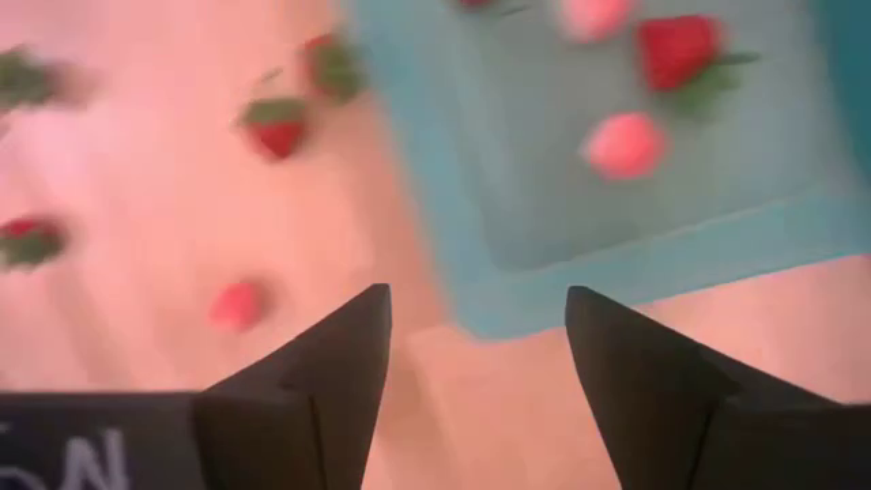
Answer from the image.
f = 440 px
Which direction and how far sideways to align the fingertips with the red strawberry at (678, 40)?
3.6 in to the right.

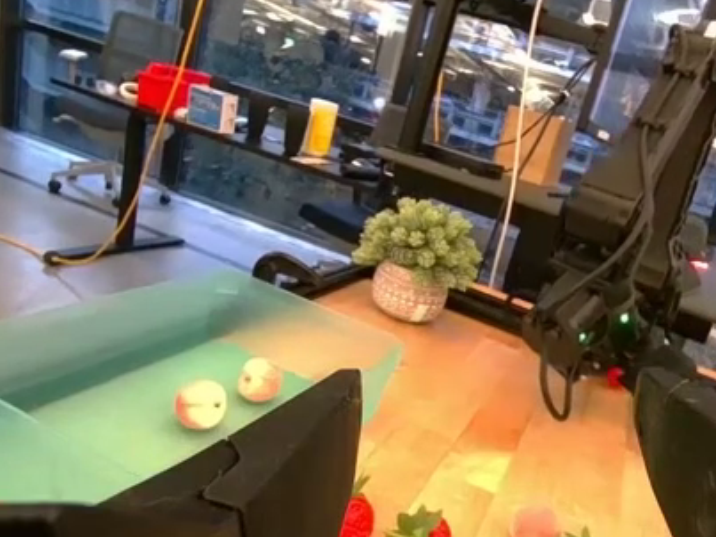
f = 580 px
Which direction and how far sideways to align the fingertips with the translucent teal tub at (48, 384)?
10.6 in to the left.

